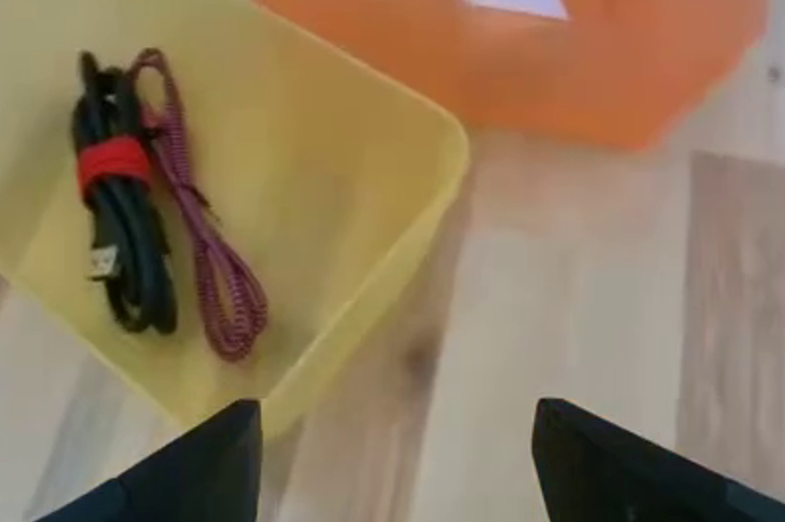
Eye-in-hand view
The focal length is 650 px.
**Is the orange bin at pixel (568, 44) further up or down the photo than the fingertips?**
up

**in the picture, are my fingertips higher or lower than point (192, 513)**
higher

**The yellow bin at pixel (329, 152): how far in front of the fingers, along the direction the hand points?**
17 cm

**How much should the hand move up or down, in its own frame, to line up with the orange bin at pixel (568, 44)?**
7 cm up

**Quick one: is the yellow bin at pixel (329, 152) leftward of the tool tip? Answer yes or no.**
yes

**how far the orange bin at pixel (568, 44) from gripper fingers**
18 cm

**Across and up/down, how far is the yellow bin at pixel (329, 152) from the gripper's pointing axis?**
2 cm to the left / 3 cm up

